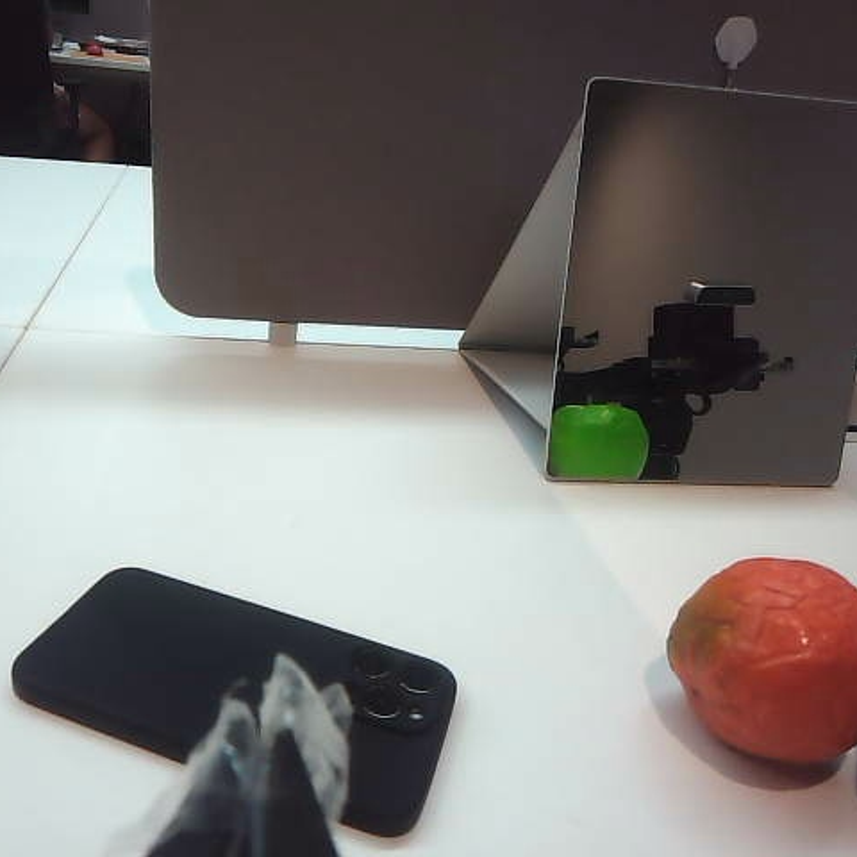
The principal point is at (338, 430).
Taking the point where the gripper's fingers meet when closed as the origin, give the x, y, z location of the black phone in millimetres along the camera axes, x right, y up, z backward.

(-57, -55, -218)

Estimate the position of the ball with respect to the gripper's fingertips: three numbers x, y, z in millimetres, camera axes x right, y up, z backward.

(162, -41, -186)

